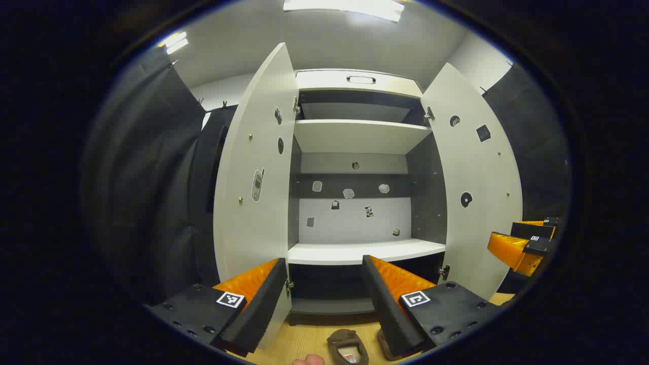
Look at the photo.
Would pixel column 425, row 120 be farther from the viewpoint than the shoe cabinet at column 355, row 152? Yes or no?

no

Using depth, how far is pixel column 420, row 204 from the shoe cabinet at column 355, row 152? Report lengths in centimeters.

39

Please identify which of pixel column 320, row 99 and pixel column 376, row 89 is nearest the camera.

pixel column 376, row 89

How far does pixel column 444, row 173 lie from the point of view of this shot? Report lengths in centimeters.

40

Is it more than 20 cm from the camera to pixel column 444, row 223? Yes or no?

yes

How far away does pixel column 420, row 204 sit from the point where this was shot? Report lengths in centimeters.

56

